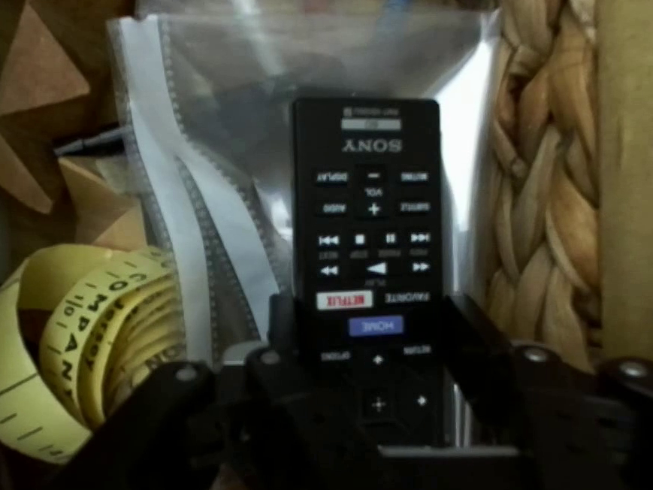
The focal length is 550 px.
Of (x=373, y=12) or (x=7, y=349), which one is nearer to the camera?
(x=7, y=349)

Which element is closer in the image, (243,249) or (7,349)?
(7,349)

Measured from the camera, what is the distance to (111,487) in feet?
0.272

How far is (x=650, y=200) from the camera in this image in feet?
0.441

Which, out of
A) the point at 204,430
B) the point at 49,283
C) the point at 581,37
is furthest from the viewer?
the point at 581,37

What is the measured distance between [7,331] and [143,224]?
1.84 inches

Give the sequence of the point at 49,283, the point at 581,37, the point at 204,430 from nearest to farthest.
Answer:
the point at 204,430
the point at 49,283
the point at 581,37

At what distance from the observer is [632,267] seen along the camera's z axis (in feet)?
0.452

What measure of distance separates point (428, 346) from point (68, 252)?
10.2 centimetres

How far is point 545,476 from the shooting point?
83 mm

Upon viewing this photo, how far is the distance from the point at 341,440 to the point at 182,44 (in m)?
0.119

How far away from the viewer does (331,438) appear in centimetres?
9.1

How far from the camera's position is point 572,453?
9.0cm

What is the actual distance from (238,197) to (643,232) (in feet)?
0.336

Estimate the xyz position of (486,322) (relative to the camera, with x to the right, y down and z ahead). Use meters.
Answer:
(0.041, 0.020, 0.148)

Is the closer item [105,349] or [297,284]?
[105,349]

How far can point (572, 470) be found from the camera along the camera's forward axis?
0.279 ft

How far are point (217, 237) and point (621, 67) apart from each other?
0.365ft

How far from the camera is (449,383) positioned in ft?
0.526

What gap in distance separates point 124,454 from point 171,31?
11.6 centimetres

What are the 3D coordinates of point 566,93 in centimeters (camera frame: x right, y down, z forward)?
(6.4, -4.1, 15.7)

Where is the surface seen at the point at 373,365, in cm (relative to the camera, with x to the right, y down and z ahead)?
(1.2, 3.3, 15.2)

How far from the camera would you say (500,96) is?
0.590ft
